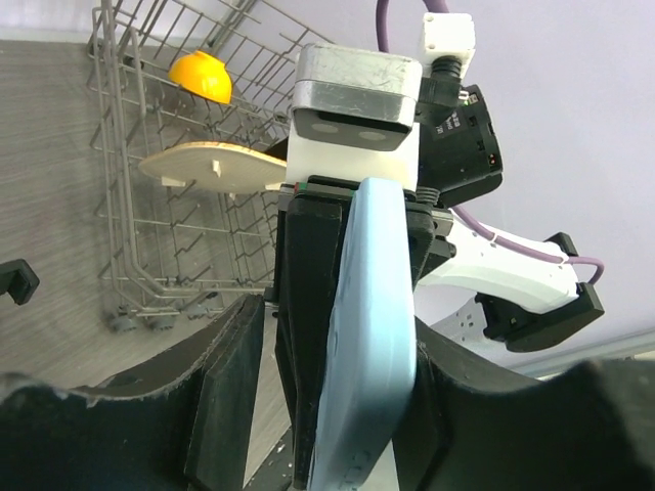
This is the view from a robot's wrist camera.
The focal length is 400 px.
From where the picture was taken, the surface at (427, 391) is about 8cm away.
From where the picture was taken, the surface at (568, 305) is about 41cm away.
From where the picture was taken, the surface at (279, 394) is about 63cm away.
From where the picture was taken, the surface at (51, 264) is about 48cm away.
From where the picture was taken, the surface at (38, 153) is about 53cm away.
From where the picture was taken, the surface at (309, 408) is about 17cm away.
